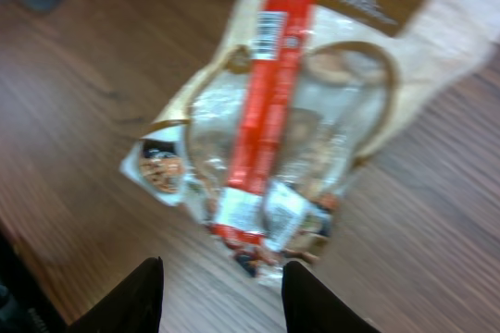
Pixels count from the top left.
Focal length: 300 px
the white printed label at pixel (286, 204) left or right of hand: right
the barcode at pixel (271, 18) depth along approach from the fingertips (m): 0.140
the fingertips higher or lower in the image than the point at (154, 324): higher
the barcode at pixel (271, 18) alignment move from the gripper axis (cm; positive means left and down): -2.9, -7.7
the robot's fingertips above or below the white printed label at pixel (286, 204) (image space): below
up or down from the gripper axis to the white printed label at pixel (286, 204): down
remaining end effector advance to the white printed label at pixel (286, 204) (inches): 3.5
